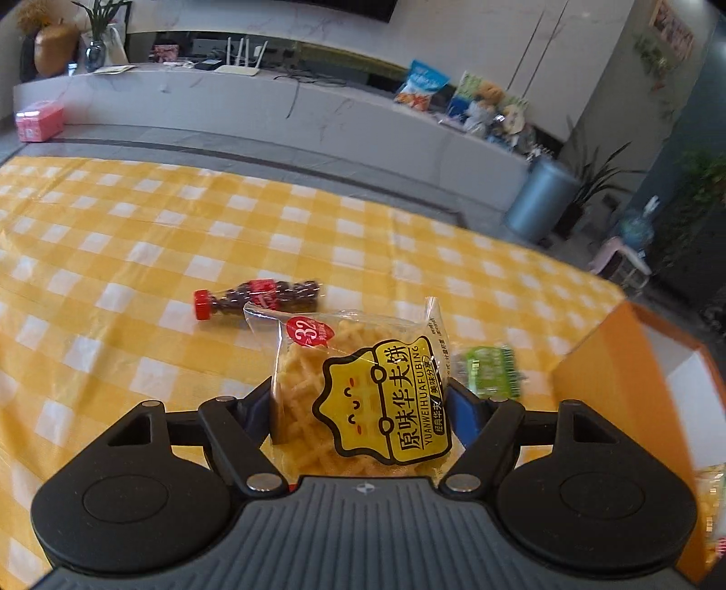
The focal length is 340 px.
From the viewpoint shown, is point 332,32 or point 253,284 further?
point 332,32

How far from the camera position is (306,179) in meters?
1.253

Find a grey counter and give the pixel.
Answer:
[318,118]

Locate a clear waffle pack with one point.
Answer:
[363,363]

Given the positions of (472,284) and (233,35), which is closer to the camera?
(472,284)

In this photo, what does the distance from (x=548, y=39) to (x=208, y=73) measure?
166.8cm

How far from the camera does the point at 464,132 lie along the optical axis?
1.412 m

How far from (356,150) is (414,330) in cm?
147.2

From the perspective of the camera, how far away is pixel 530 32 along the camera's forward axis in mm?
1154

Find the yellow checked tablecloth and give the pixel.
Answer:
[136, 236]

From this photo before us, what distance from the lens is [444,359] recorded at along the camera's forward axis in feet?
0.455

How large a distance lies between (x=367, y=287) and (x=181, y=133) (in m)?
1.514

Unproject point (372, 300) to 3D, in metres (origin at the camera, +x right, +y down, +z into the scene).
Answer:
(0.003, -0.001, 0.301)

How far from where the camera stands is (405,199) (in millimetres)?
1373

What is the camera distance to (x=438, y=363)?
0.442 feet

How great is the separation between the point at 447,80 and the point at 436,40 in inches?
8.66

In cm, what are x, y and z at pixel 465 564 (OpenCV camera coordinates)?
(1.6, 4.5, 4.3)

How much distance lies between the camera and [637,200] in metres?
1.773

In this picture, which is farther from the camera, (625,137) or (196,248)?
(625,137)

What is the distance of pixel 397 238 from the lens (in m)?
0.382
